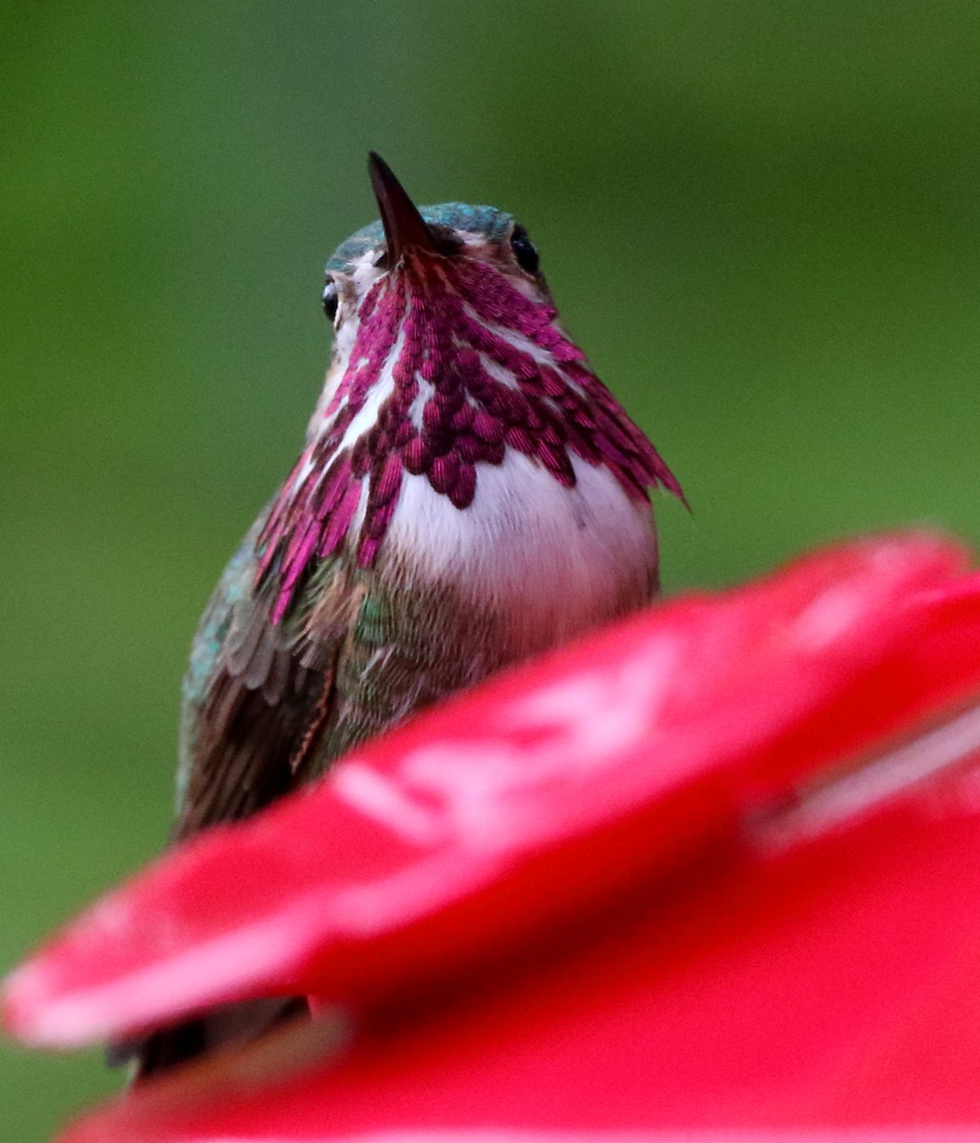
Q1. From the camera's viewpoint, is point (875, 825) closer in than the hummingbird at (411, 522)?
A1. Yep

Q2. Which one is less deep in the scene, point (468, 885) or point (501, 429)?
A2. Point (468, 885)

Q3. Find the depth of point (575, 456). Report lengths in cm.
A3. 13.0 cm

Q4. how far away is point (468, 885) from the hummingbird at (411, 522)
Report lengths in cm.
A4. 5.5 cm

